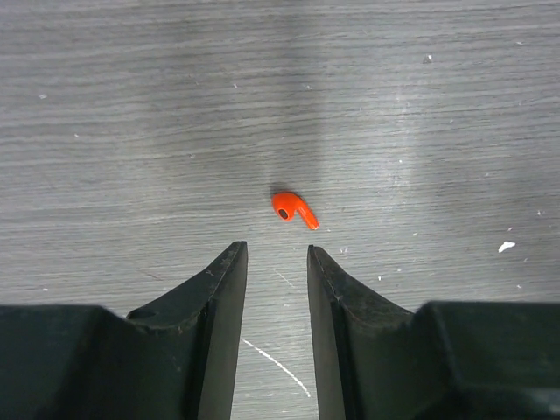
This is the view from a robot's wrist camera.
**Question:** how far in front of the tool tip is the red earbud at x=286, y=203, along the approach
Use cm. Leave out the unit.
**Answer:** 3.7

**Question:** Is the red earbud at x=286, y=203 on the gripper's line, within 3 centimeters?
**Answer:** Yes.

